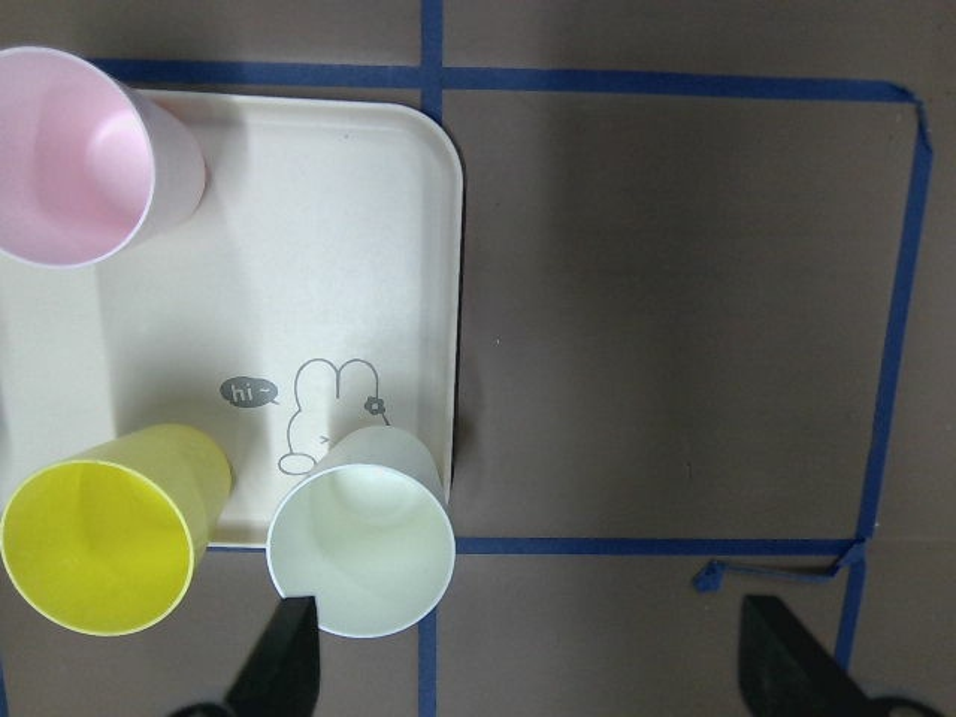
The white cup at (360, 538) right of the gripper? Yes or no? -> no
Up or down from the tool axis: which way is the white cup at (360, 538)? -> down
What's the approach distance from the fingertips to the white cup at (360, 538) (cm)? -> 17.9 cm
